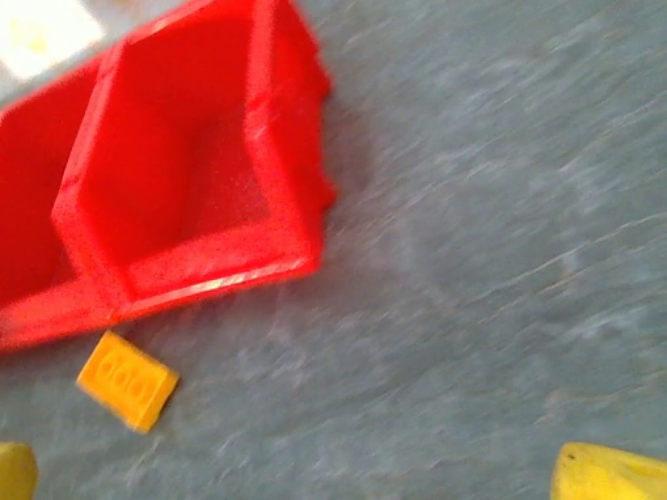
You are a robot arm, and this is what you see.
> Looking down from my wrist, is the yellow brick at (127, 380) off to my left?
Yes
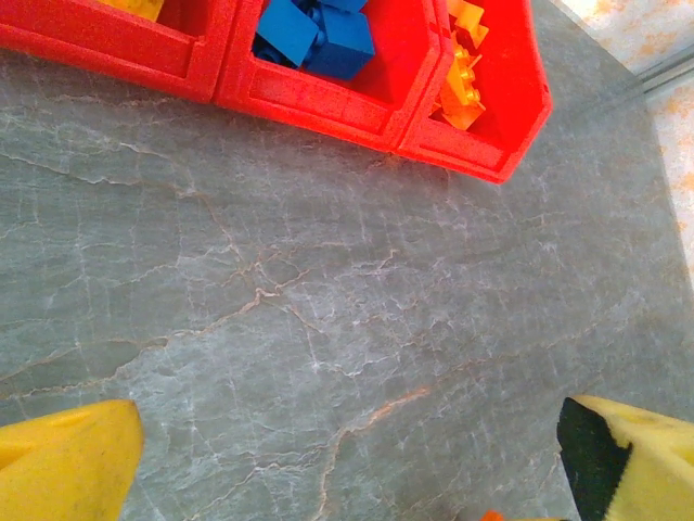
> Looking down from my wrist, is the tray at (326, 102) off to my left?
Yes
